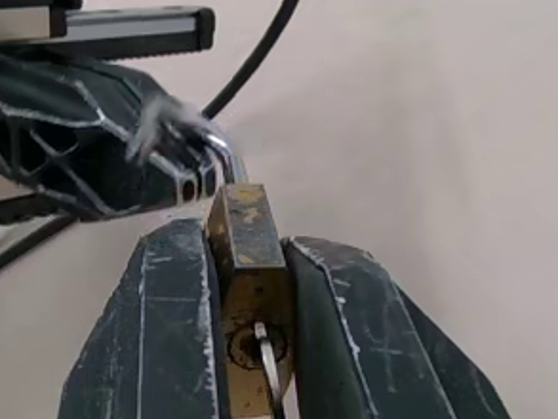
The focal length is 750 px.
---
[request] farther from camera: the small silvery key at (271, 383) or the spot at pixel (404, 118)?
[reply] spot at pixel (404, 118)
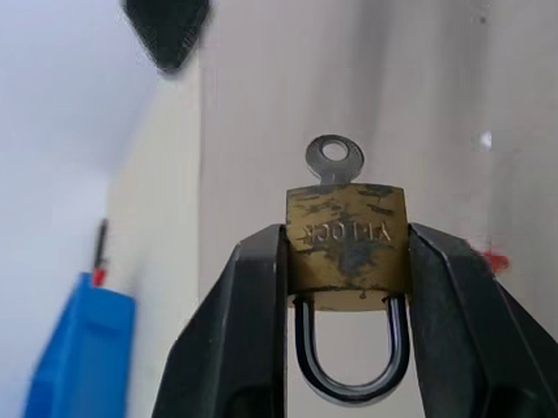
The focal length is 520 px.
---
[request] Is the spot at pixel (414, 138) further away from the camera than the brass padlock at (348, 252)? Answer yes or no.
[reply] Yes.
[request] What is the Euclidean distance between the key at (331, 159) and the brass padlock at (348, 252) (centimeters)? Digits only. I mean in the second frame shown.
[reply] 2.7
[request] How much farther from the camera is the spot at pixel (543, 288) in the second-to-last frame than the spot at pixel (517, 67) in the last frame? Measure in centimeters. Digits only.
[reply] 5.1
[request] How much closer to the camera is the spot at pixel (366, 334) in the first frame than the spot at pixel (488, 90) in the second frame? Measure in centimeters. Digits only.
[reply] 10.7
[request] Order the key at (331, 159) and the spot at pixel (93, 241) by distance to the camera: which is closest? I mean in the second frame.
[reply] key at (331, 159)
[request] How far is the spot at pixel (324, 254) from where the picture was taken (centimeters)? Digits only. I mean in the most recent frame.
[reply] 9.0
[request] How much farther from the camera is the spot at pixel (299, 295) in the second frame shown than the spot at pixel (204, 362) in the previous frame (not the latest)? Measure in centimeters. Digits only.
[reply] 2.3
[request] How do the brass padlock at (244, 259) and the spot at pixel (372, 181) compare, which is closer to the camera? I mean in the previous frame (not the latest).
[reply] brass padlock at (244, 259)
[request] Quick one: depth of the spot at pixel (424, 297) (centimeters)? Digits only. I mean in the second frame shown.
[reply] 8.3
